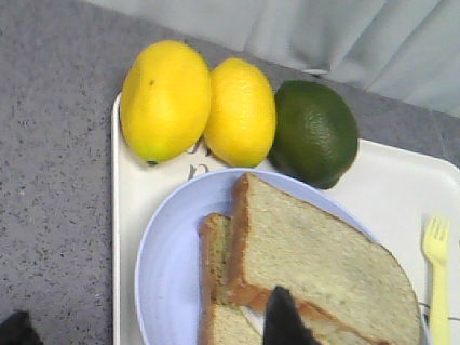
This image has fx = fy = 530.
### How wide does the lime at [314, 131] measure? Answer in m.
0.065m

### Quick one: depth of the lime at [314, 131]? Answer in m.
0.397m

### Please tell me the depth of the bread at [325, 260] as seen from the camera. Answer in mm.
339mm

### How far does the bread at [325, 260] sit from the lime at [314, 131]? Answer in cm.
11.0cm

